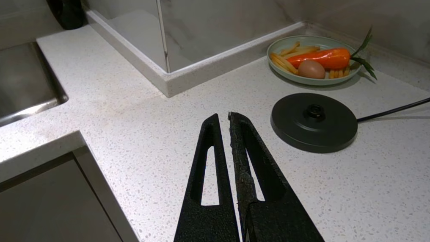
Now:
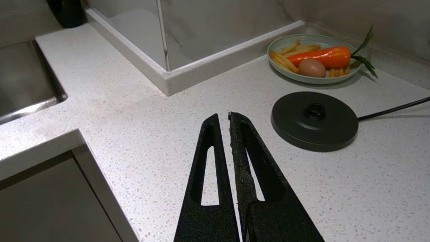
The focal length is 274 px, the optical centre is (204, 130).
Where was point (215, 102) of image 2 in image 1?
[215, 104]
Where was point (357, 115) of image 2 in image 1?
[356, 117]
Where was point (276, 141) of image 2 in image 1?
[275, 143]
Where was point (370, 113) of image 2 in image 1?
[370, 115]
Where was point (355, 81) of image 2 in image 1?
[354, 82]
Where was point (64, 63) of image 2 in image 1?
[65, 64]
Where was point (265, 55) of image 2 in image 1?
[265, 57]
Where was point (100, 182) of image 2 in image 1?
[100, 183]
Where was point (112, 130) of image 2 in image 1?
[112, 131]
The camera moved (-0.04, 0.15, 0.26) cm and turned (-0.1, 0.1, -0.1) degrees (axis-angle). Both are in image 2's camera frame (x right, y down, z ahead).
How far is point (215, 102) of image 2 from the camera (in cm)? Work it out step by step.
Match in image 1: (215, 104)
Lens distortion: small
Without the rotation = (215, 104) rotated by (0.1, -0.1, 0.1) degrees = (215, 104)
Parallax in y = 104 − 102 = 2 px, too small to triangulate
Depth ≈ 51.9 cm
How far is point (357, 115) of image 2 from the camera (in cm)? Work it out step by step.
Match in image 1: (356, 117)
Lens distortion: small
Without the rotation = (356, 117) rotated by (0.1, -0.1, 0.1) degrees = (355, 117)
Parallax in x = 355 − 357 = -2 px, too small to triangulate
Depth ≈ 46.9 cm
